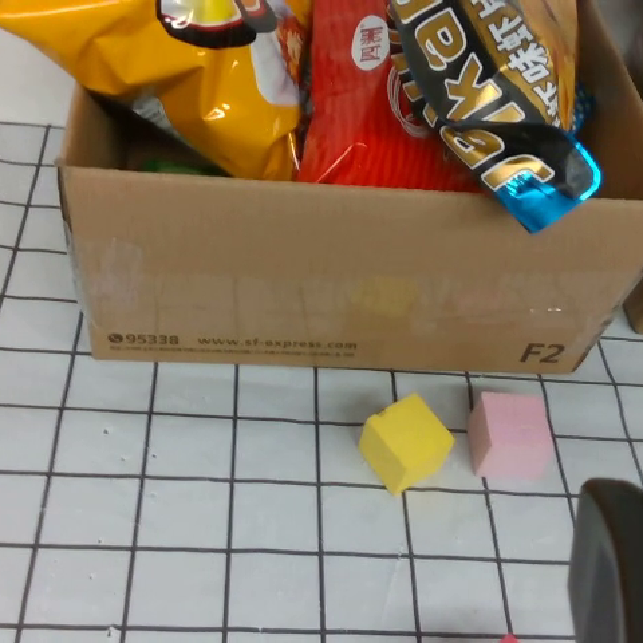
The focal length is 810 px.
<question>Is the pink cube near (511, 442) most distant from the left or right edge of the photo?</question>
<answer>left</answer>
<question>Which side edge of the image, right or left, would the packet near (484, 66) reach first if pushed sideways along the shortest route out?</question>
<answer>right</answer>
